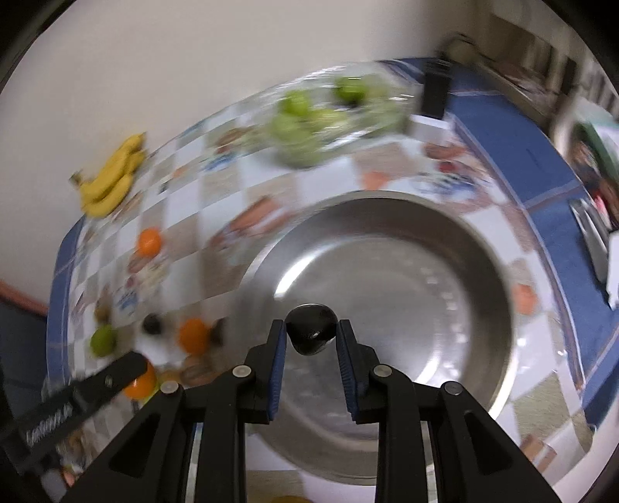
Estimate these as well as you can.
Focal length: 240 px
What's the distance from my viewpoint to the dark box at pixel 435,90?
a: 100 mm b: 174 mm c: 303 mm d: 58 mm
b

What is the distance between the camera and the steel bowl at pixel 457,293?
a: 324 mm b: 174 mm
b

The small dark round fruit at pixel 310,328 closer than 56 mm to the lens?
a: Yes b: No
b

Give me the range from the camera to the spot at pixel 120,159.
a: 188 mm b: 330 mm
b

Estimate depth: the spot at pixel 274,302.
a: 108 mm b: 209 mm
b

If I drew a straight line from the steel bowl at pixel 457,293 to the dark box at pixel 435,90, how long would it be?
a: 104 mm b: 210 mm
b

